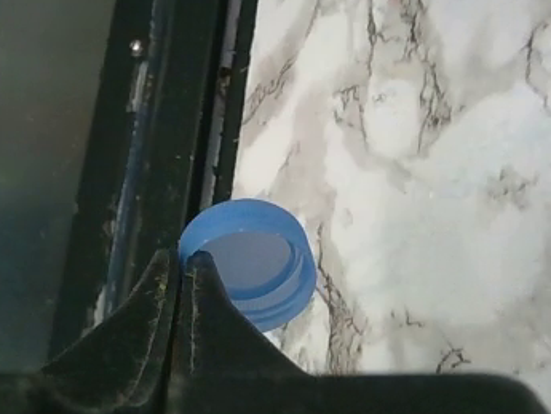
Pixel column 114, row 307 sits 36.5 centimetres from the camera.
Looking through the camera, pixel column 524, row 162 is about 21.5 centimetres away.
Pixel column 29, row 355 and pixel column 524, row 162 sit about 34.9 centimetres from each other.
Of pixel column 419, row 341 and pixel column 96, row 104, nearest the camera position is pixel column 419, row 341.
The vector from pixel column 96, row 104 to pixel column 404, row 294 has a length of 29.5 centimetres.
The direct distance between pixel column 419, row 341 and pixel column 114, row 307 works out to 20.2 centimetres.
